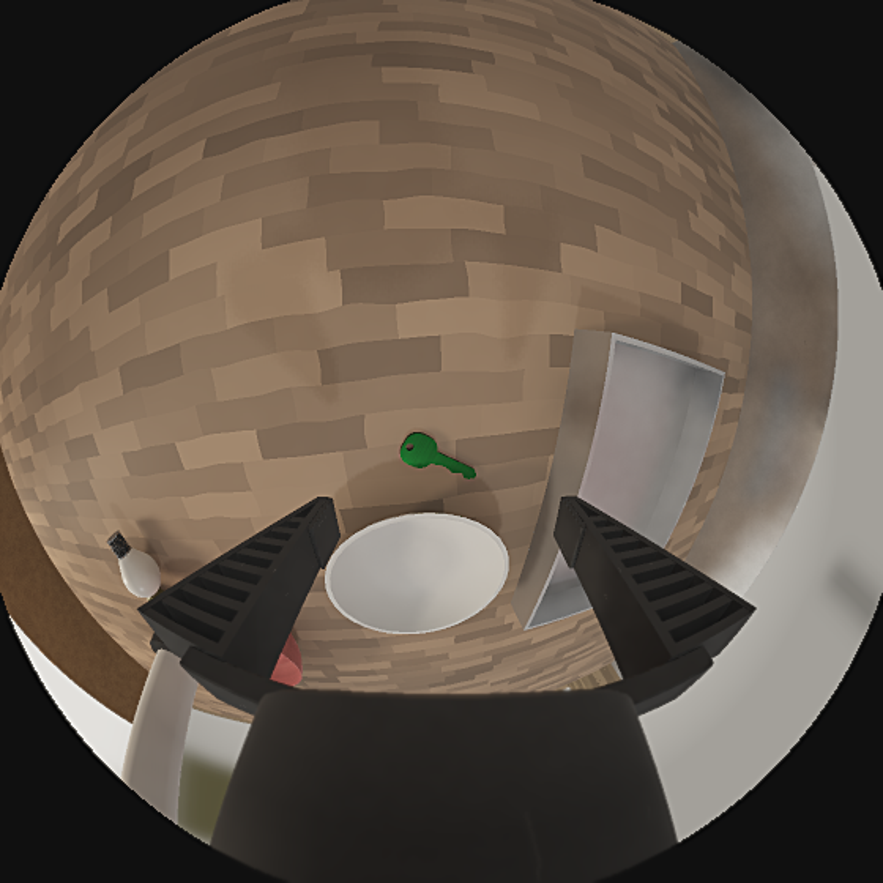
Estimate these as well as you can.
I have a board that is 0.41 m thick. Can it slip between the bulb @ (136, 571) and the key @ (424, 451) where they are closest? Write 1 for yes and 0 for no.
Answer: 0
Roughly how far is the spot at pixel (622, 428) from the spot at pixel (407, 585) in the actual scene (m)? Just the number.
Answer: 0.18
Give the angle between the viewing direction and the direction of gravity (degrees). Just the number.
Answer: 25
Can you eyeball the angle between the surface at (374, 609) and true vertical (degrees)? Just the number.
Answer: 43
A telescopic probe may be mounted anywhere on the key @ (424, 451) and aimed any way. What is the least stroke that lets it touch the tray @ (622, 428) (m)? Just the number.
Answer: 0.05
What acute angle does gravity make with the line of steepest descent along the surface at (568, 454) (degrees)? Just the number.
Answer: 0
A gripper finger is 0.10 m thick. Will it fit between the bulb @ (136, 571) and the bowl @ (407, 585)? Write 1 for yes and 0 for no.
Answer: 1
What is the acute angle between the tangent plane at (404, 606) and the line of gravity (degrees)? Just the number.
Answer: 51
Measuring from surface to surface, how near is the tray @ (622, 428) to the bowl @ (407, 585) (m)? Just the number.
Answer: 0.03
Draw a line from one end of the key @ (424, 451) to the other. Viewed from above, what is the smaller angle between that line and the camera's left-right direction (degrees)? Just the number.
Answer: 31
